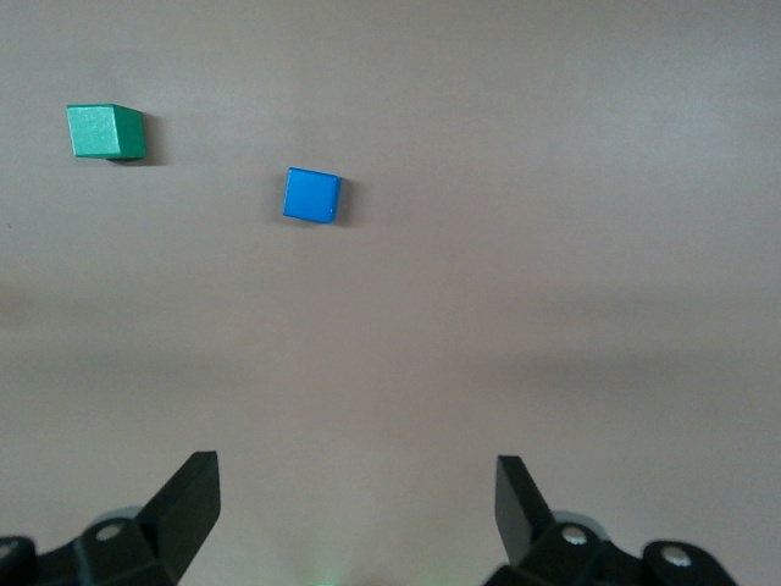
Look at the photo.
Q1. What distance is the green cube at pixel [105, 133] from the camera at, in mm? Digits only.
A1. 463

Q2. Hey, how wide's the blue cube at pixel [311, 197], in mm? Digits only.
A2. 55

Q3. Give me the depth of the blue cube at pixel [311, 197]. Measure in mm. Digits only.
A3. 475

